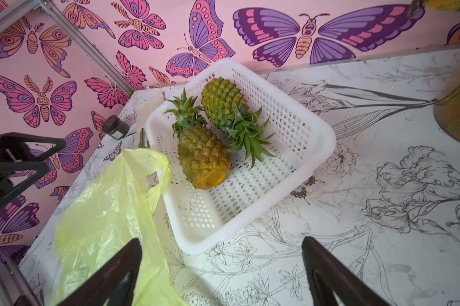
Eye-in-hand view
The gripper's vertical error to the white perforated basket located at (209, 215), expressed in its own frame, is 18 cm down.
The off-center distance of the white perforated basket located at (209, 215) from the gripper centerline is 3 cm to the left.
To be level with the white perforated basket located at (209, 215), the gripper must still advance 19 cm.
